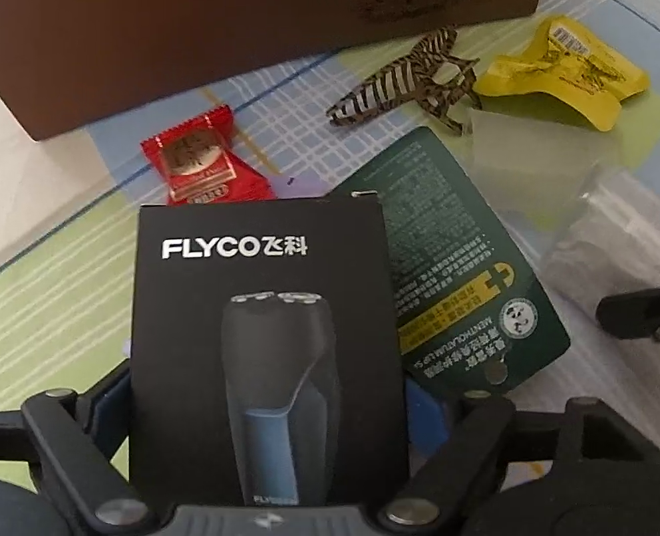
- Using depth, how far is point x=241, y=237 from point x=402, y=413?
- Approximately 6.9 cm.
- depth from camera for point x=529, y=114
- Approximately 24.8 cm.
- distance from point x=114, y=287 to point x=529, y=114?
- Approximately 23.5 cm.
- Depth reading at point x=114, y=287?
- Approximately 22.2 cm.
